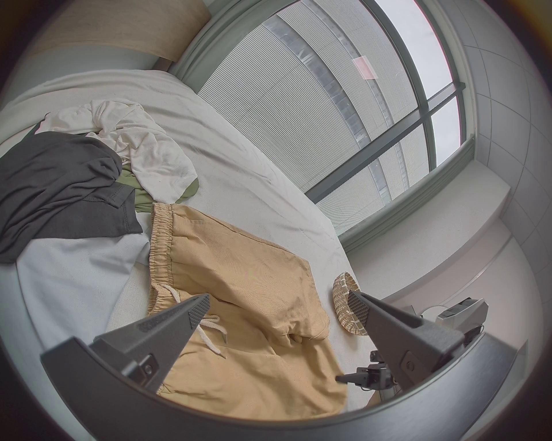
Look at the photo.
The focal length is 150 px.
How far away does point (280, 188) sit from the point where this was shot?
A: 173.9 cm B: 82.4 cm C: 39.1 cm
B: 82.4 cm
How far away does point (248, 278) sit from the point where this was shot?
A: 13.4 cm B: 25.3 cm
B: 25.3 cm
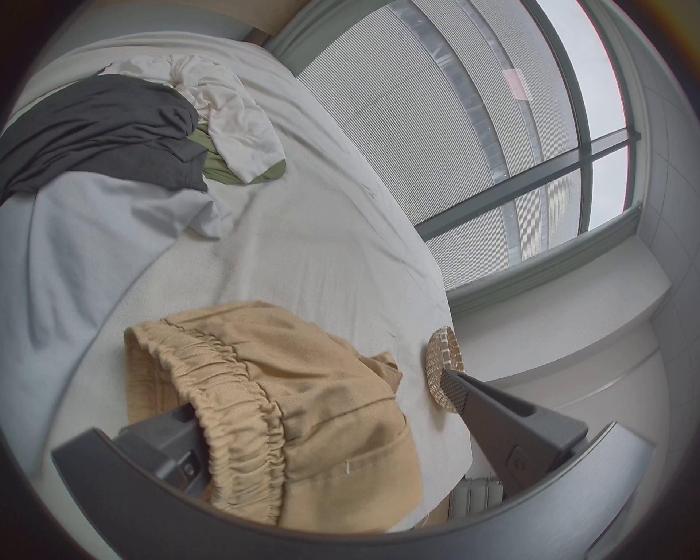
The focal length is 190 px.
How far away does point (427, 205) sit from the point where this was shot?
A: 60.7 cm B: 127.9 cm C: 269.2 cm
B: 127.9 cm
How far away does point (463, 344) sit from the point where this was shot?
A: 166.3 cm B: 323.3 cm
A: 166.3 cm
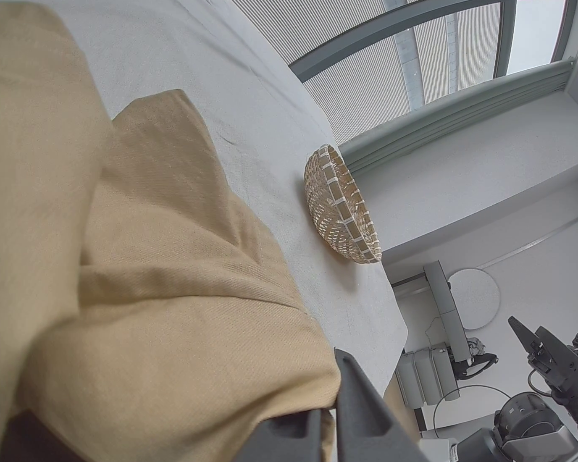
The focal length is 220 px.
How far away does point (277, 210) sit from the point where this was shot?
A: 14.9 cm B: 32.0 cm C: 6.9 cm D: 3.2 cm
B: 32.0 cm
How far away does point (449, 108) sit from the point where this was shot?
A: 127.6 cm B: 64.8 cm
A: 127.6 cm
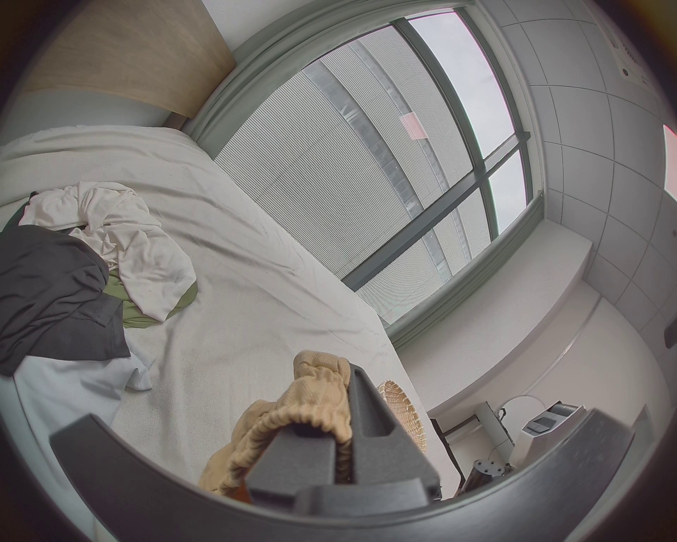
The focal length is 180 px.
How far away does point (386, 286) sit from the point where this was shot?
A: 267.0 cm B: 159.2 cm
B: 159.2 cm
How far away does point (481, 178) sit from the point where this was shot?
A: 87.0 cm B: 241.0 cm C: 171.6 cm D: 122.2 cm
D: 122.2 cm
